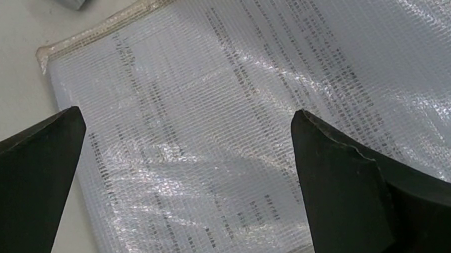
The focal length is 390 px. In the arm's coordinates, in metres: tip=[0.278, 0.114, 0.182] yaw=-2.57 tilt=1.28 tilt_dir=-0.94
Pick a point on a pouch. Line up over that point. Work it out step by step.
Pouch: at (303, 90)
Going straight down, the gripper lands at: (229, 175)
Offset right in the image ≈ 0.056 m
Offset up in the image ≈ 0.059 m
Image right, in the arm's axes = (cos(yaw), sin(yaw)) = (cos(-2.57), sin(-2.57)) = (-0.841, -0.541)
Image up, in the arm's axes = (-sin(yaw), cos(yaw)) = (0.541, -0.841)
Move = offset right × image right + offset up × image up = 0.056 × (-0.841, -0.541) + 0.059 × (0.541, -0.841) = (-0.015, -0.080) m
Target = tip + move = (0.278, 0.114) + (-0.015, -0.080) = (0.263, 0.034) m
Length of the move = √((-0.015)² + (-0.080)²) = 0.081 m
Lined up to begin with (within 0.02 m)? 0.081 ≥ 0.02, so no
